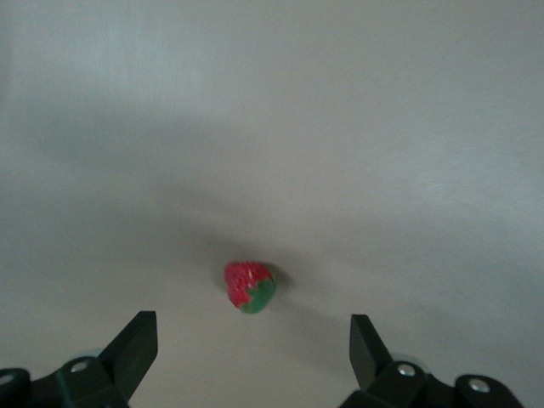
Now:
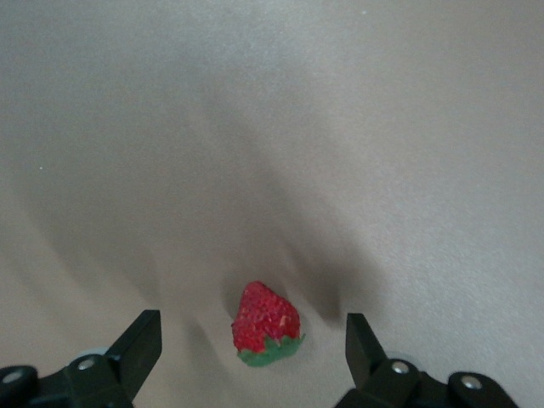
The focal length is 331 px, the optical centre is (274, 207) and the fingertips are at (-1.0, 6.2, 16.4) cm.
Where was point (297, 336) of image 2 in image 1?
[271, 278]
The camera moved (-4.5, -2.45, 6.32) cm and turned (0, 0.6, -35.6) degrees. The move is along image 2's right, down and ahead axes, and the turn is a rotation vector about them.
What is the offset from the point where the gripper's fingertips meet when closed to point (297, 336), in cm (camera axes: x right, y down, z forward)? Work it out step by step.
Same point in image 1: (271, 278)
Lens distortion: small
With the camera's turn undone = (271, 278) rotated by (0, -0.6, 35.6) degrees = (227, 262)
Parallax in y = 262 - 336 = -74 px
Pixels from centre = 262 - 207 = 55 px
Depth = (focal length * move down - pixels from centre * move ahead) / parallax = (331 * (-2.45) - 55 * 6.32) / (-74) = (-810.95 - 347.6) / (-74) = -1158.55 / (-74) = 15.7 cm
Right of the camera = (x - centre x) * depth / focal length = (297 - 274) * 15.7 / 331 = 1.1 cm
Down from the camera = (y - centre y) * depth / focal length = (336 - 207) * 15.7 / 331 = 6.1 cm
From the fingertips = (right, down, depth) - fingertips = (1.1, 6.1, 15.7) - (-1.0, 6.2, 16.4) = (2.1, -0.1, -0.7) cm
Between the fingers? maybe
